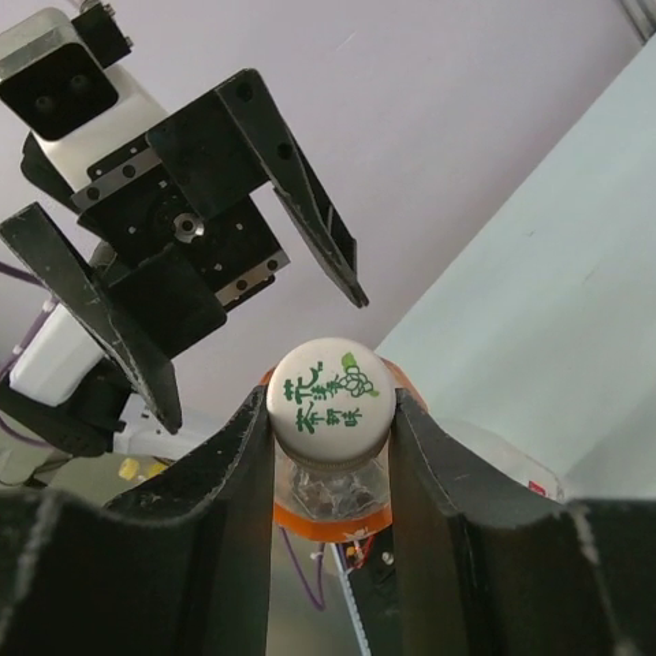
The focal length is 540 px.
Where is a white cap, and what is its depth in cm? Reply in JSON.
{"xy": [330, 399], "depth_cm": 12.5}
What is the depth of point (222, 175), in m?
0.271
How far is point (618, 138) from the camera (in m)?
0.713
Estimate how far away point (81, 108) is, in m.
0.252
